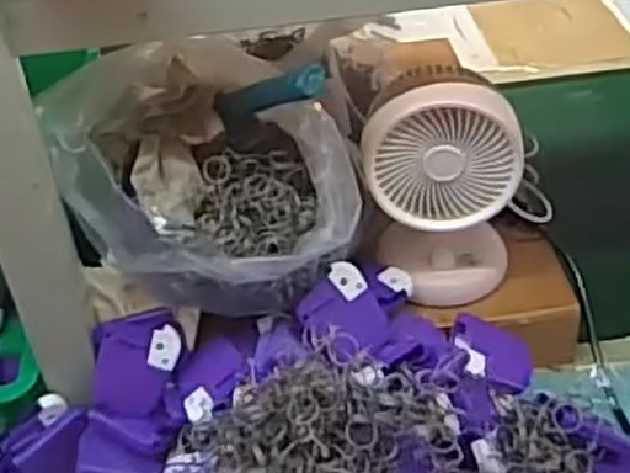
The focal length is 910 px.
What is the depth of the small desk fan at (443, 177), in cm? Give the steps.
Edges: (442, 75), (442, 308)
Physical size ≈ 17.3 cm
Size in the image = 308 - 75 = 233 px
Depth = focal length · physical size / size in the image = 910 · 17.3 / 233 = 67.6 cm
